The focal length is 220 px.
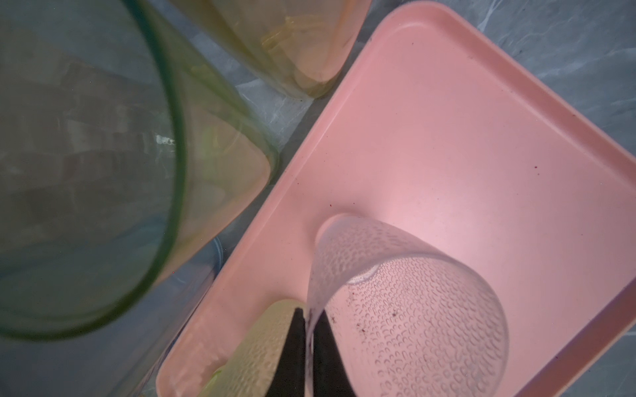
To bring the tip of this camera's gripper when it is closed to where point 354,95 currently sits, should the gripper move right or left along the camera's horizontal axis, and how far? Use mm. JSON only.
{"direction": "right", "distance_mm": 32}

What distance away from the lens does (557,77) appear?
15.7 cm

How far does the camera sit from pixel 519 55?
0.157m

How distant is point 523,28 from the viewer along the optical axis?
15.4cm

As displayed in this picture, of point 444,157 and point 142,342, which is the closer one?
point 142,342

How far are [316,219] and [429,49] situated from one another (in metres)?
0.143

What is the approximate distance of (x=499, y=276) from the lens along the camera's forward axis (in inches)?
6.95

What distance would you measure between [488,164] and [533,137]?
0.111ft

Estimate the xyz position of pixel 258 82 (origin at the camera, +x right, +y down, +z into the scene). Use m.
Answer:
(-0.041, -0.082, 0.173)

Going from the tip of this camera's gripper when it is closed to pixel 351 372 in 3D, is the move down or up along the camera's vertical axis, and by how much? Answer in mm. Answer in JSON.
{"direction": "down", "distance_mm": 33}

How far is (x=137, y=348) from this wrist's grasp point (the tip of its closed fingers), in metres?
0.077

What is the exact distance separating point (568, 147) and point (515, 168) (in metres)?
0.037

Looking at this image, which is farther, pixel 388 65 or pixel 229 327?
pixel 229 327

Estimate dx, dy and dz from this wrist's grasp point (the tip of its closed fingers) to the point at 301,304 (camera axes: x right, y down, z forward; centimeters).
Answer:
(-0.8, 3.7, 9.3)

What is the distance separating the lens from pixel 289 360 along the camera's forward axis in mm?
67

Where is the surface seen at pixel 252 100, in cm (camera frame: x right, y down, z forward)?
(-4.6, -7.0, 17.6)

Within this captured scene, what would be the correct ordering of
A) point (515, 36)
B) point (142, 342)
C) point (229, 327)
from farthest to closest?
point (229, 327) > point (515, 36) > point (142, 342)

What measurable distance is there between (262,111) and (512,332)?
26.4 cm

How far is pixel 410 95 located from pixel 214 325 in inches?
9.62

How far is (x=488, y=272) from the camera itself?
0.580ft

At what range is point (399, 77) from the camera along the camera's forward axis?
0.530 ft

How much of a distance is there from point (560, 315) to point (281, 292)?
0.225m

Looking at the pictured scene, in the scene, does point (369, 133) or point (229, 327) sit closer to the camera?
point (369, 133)

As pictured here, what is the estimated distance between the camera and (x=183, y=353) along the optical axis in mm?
207

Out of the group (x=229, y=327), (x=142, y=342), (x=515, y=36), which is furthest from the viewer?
(x=229, y=327)

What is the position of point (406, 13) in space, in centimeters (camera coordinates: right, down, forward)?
(6.5, -11.4, 15.0)

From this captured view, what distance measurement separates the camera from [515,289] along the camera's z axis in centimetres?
17.7
